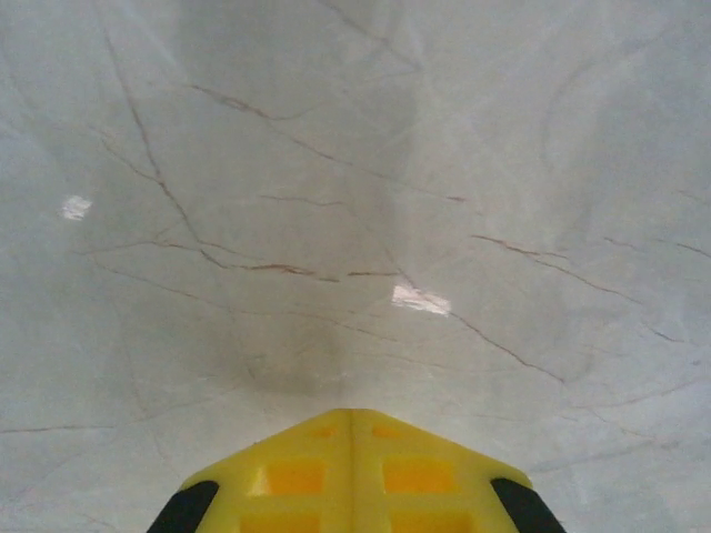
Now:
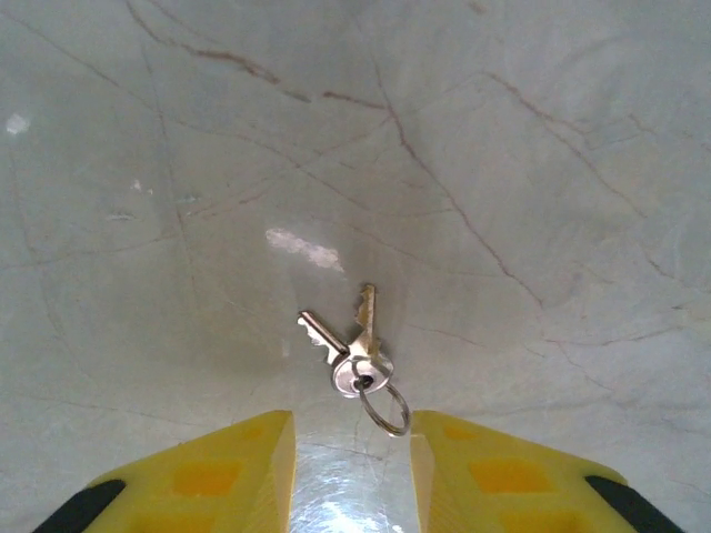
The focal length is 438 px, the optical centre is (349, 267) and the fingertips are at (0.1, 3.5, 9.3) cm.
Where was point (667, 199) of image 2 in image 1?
[657, 287]
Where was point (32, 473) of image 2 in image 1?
out of view
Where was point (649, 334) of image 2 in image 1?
[675, 387]
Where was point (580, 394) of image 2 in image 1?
[620, 444]
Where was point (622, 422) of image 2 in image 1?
[670, 461]
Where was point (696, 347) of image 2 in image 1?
out of view
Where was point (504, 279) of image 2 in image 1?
[524, 369]
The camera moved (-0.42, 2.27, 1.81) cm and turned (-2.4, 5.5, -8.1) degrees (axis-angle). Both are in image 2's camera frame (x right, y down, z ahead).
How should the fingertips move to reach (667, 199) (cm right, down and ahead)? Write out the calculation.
Same point in image 1: (657, 287)
Lens distortion: small
Without the rotation = (657, 287) rotated by (2.4, -5.5, 8.1) degrees = (593, 306)
Shift in y = 306 - 199 = 107 px
Pixels from centre = 306 - 267 = 39 px
Depth = (focal length * move down - pixels from centre * move ahead) / shift = (438 * 2.27 - 39 * 1.81) / 107 = (994.26 - 70.59) / 107 = 923.67 / 107 = 8.6 cm
Right of the camera = (x - centre x) * depth / focal length = (667 - 349) * 8.6 / 438 = 6.2 cm
Down from the camera = (y - centre y) * depth / focal length = (199 - 267) * 8.6 / 438 = -1.3 cm
Offset = (right, down, depth) - fingertips = (6.2, -1.3, 8.6) - (0.1, 3.5, 9.3) = (6.1, -4.8, -0.7) cm
Between the fingers? no
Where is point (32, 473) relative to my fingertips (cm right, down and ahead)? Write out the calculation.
Same point in image 1: out of view, so can't triangulate
Estimated depth: about 10.9 cm
Right of the camera = (x - centre x) * depth / focal length = (32 - 349) * 10.9 / 438 = -7.9 cm
Down from the camera = (y - centre y) * depth / focal length = (473 - 267) * 10.9 / 438 = 5.1 cm
Offset = (right, down, depth) - fingertips = (-7.9, 5.1, 10.9) - (0.1, 3.5, 9.3) = (-8.0, 1.6, 1.6) cm
Between the fingers? no
